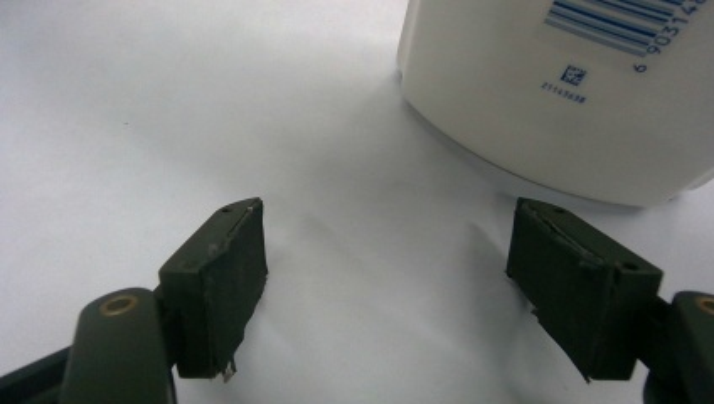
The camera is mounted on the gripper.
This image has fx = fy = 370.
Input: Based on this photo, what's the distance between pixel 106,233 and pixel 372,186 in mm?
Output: approximately 83 mm
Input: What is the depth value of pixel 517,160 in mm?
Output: approximately 112 mm
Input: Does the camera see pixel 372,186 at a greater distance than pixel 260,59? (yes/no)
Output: no
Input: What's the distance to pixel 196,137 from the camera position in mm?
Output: approximately 127 mm
